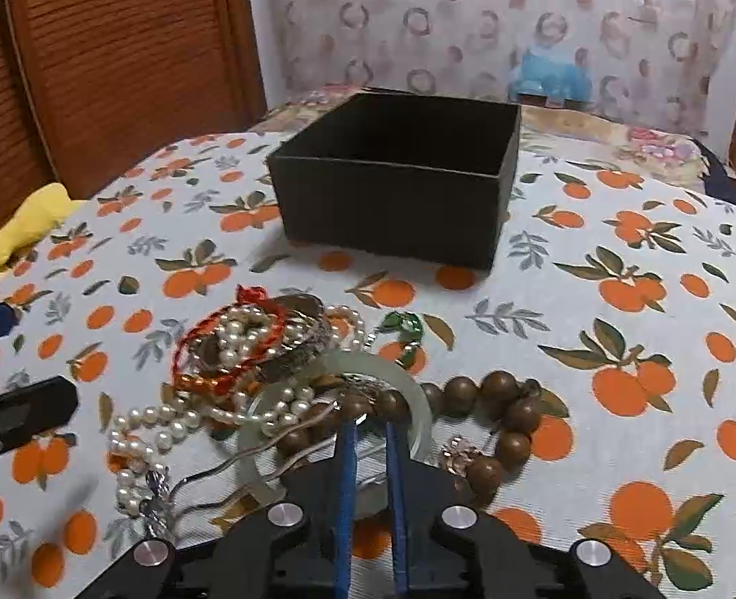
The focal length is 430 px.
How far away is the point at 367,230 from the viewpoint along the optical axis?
23.6 centimetres

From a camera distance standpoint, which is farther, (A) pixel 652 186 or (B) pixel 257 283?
(A) pixel 652 186

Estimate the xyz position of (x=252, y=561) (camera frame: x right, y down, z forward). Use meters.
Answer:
(-0.020, 0.045, 0.064)

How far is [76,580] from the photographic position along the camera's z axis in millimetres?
114

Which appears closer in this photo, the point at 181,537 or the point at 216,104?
the point at 181,537

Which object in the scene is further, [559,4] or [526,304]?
[559,4]

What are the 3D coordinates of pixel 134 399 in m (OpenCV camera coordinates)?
(-0.112, 0.046, 0.182)

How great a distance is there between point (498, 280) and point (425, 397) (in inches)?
3.84

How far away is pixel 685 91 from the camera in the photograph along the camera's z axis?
4.668ft

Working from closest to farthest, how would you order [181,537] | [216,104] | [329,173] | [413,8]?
[181,537] < [329,173] < [216,104] < [413,8]

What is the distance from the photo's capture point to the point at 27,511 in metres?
0.14

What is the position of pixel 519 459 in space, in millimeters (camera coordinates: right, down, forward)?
(53, 55, 136)

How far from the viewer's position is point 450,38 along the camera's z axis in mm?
1766

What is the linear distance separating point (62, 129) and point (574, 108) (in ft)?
6.15

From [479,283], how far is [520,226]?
6.5 centimetres

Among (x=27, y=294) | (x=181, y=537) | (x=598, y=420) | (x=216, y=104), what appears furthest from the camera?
(x=216, y=104)

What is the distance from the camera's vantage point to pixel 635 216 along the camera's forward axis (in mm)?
259

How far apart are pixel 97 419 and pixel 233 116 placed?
1330 mm

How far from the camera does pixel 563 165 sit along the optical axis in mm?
313

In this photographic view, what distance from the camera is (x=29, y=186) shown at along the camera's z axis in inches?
27.31

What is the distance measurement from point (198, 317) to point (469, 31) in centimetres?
204.7

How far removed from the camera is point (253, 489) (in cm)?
14.5

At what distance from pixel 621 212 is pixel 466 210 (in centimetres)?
14.4
